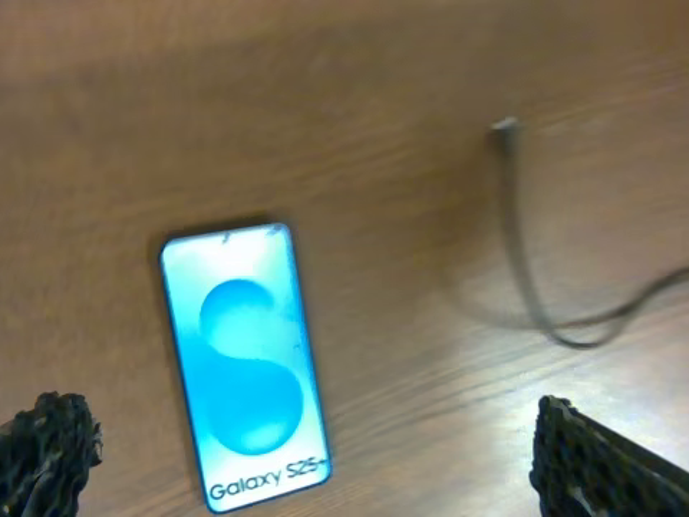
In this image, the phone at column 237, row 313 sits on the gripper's left.
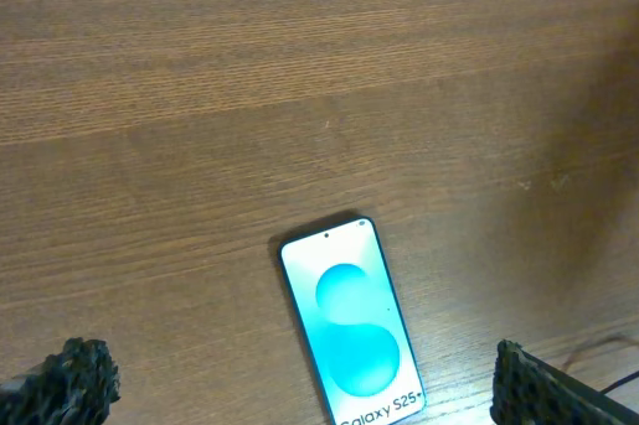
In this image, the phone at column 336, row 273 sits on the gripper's right.
